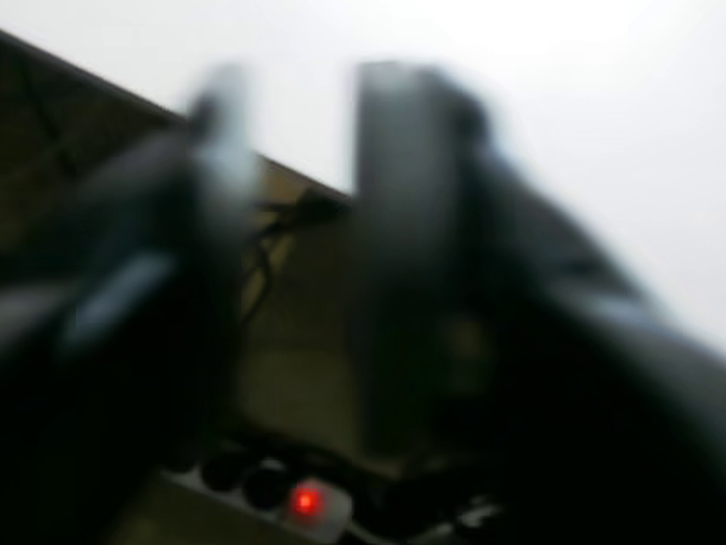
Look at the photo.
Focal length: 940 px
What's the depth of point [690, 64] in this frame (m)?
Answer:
0.221 meters.
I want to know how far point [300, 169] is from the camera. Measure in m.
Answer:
0.209 meters.
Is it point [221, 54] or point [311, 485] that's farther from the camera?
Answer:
Point [311, 485].
